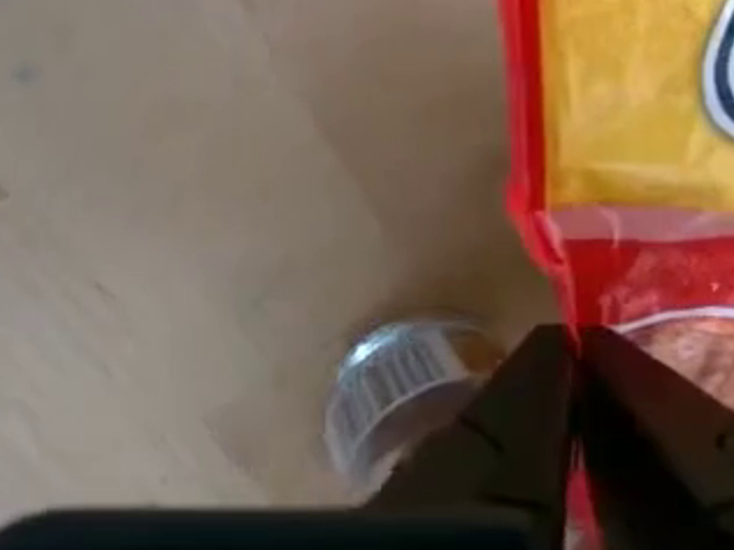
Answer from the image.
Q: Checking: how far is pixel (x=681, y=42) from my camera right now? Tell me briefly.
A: Roughly 88 millimeters from the viewpoint.
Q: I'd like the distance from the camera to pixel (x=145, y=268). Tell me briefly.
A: 141 millimeters, roughly.
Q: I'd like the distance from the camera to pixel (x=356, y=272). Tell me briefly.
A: Approximately 150 millimeters.
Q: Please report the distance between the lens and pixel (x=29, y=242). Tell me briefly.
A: Depth: 135 millimeters.
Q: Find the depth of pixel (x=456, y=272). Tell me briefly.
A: About 155 millimeters.
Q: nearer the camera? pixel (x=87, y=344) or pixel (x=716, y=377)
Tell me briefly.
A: It looks like pixel (x=716, y=377) is nearer.
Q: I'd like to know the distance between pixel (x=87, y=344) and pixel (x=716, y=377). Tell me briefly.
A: It comes to 108 millimeters.
